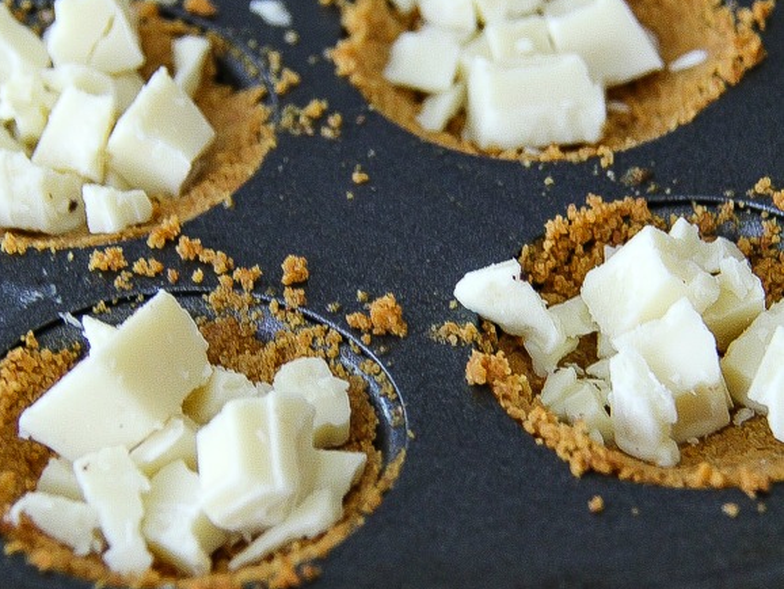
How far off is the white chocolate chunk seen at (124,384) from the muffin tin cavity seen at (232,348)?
0.8 in.
